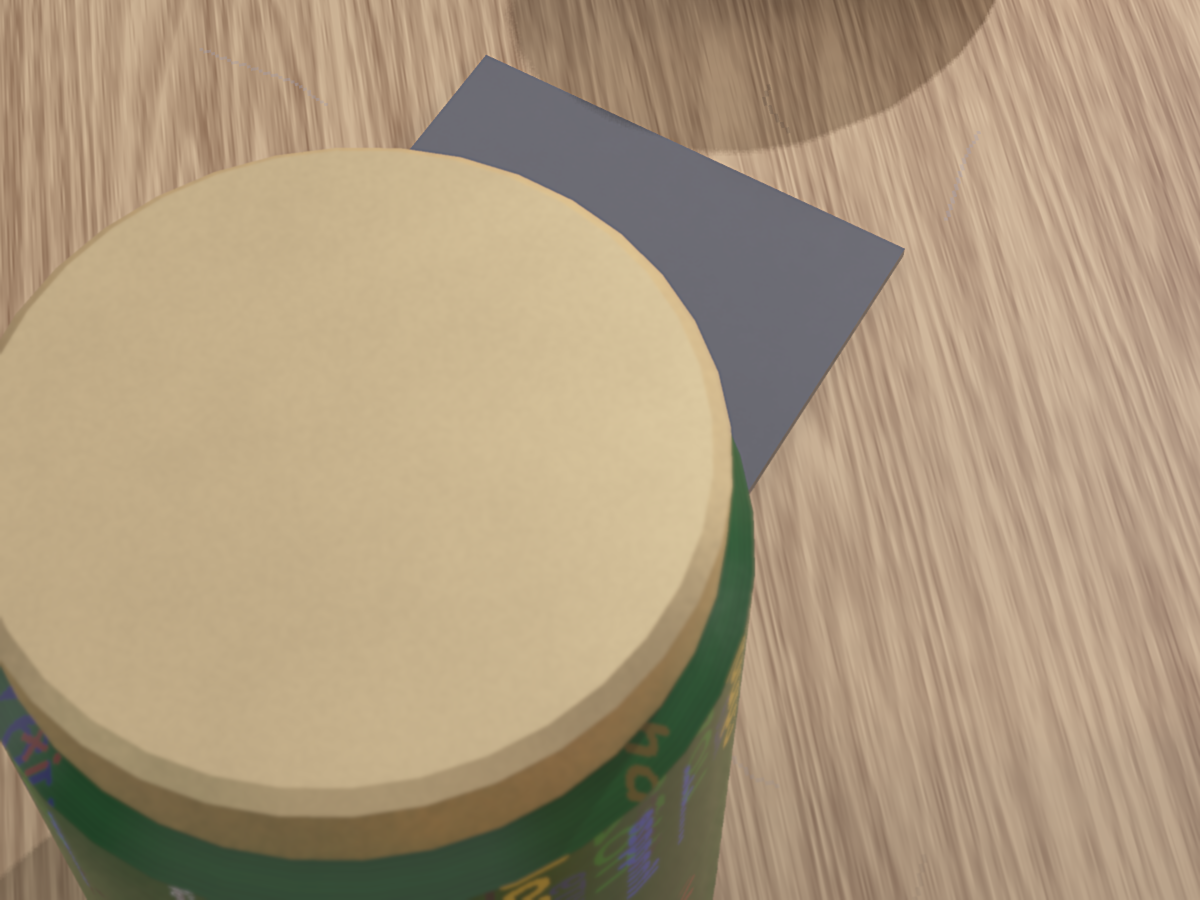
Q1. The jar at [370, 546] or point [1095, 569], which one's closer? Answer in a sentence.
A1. Pretty sure it's the jar at [370, 546].

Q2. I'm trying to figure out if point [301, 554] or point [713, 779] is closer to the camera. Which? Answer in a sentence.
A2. That's point [301, 554].

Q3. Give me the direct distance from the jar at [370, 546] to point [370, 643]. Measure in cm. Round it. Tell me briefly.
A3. ~1 centimeter

